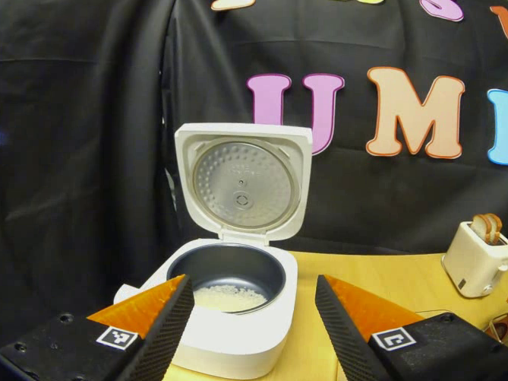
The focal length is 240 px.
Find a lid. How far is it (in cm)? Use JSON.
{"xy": [242, 160], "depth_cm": 38.5}
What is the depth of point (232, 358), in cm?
18.4
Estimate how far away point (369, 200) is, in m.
0.701
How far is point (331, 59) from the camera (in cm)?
61.0
